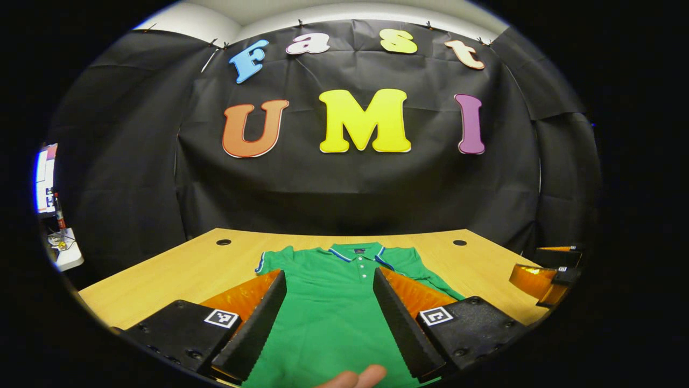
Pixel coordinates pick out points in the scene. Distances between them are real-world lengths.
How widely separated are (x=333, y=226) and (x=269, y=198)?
28.7 centimetres

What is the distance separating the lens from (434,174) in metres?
0.589

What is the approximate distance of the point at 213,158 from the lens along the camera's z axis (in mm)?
616

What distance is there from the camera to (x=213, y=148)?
610mm

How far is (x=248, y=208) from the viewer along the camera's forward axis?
0.666 metres

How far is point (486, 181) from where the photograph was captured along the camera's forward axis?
0.529 metres

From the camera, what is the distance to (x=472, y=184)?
555 mm

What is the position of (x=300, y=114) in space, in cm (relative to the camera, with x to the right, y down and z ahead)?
(-17.0, -36.6, 60.1)

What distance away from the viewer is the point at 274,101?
59.0cm

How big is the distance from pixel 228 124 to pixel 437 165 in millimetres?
919

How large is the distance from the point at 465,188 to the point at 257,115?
0.931 meters

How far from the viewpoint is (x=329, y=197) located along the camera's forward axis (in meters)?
0.637

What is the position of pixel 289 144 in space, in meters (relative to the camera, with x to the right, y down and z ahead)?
(-0.207, -0.224, 0.617)

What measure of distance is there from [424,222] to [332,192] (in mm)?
392

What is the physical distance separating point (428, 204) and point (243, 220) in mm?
788

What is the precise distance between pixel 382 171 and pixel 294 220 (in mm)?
399

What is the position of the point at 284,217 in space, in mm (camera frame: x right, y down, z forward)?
(-236, 99, 665)

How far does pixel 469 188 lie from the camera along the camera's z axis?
1.838 ft
